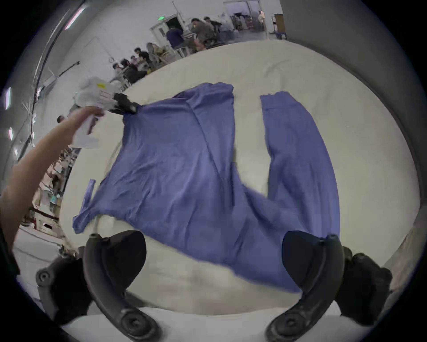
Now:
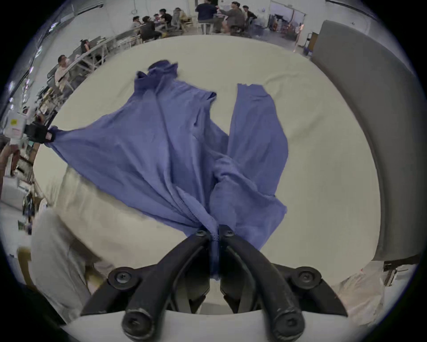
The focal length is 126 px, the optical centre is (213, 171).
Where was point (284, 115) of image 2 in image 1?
[301, 101]
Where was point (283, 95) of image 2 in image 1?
[289, 83]
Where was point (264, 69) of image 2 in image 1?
[258, 66]
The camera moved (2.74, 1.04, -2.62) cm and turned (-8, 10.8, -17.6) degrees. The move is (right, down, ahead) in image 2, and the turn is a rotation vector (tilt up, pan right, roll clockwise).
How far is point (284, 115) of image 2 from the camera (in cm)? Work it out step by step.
In image 1: (301, 101)
Lens distortion: too large to triangulate
Estimated depth ~ 26.3 cm
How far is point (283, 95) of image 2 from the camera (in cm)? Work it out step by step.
In image 1: (289, 83)
Lens distortion: too large to triangulate
Estimated depth ~ 29.6 cm
